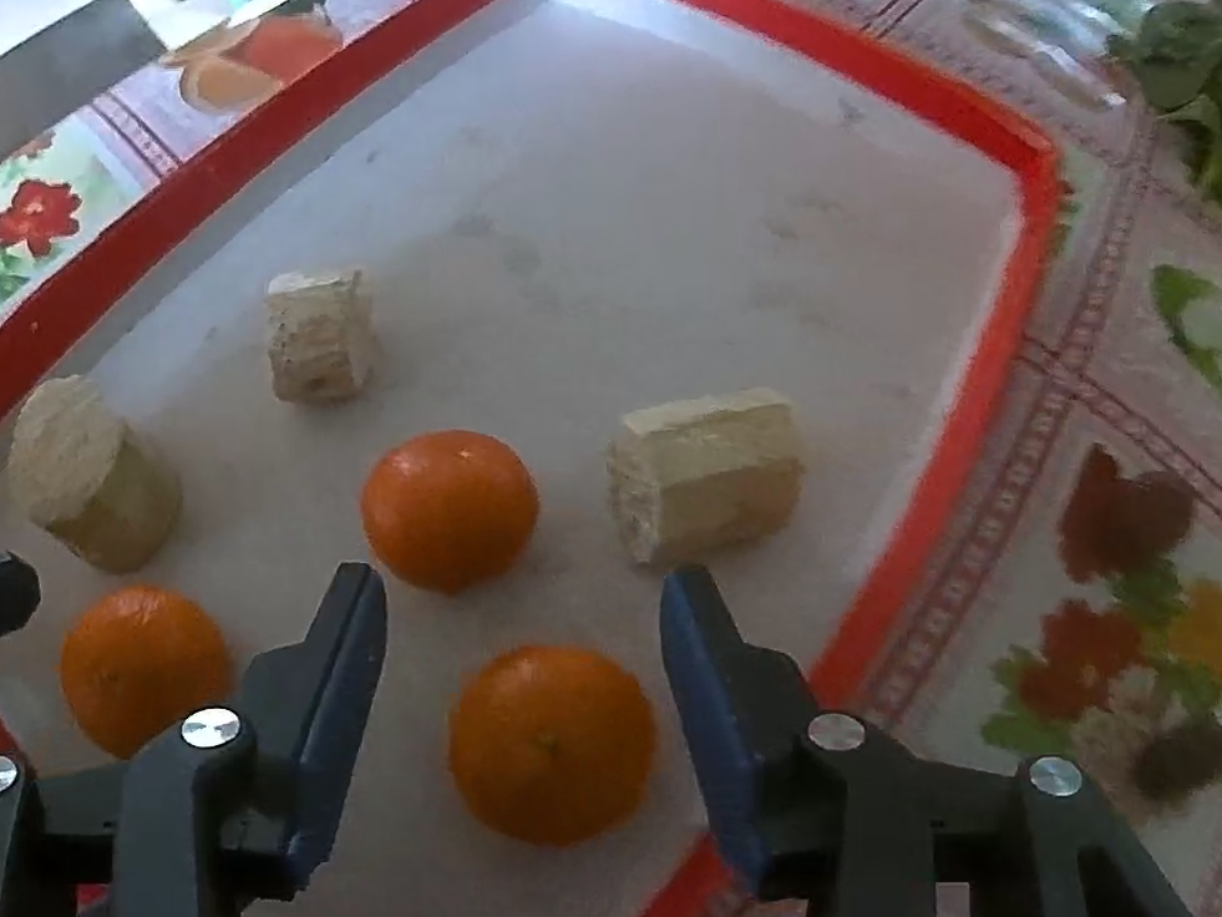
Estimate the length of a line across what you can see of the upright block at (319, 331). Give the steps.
Physical span ≈ 3.0 cm
Opposite edges: (317, 275), (323, 404)
Apparent span = √((323 - 317)² + (404 - 275)²) = 129 px
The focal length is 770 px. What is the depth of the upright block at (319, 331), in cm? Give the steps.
Depth = focal length · physical span / apparent span = 770 · 3.0 / 129 = 17.9 cm
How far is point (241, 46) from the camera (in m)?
0.264
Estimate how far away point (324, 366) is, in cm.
16.4
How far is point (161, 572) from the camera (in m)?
0.162
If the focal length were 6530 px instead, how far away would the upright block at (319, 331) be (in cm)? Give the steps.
Depth = focal length · physical span / apparent span = 6530 · 3.0 / 129 = 151.9 cm
